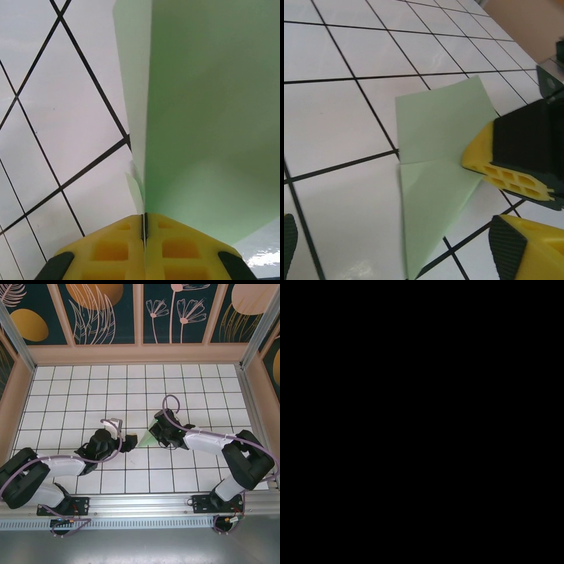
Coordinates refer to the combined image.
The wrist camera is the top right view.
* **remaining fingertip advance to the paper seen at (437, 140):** 16.1 cm
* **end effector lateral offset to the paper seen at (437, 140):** Right 5.1 cm
